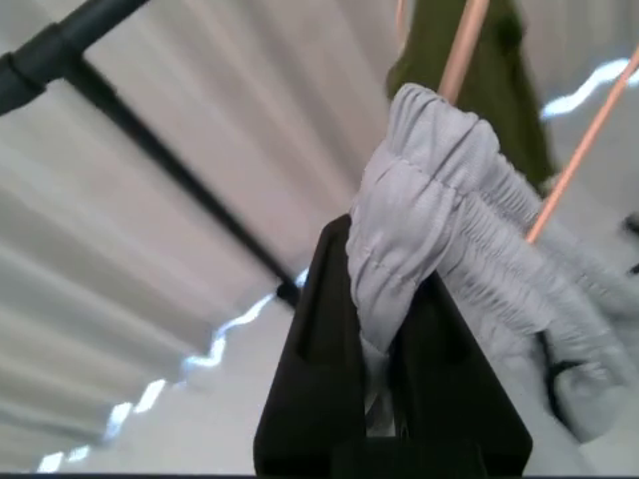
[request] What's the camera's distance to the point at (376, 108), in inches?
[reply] 50.6
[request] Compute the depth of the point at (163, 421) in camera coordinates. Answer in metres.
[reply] 1.586
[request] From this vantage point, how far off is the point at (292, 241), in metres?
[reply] 1.535
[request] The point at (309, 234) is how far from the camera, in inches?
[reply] 60.0
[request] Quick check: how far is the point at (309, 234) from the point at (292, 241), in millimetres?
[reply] 67
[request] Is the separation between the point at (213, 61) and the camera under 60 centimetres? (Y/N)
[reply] N
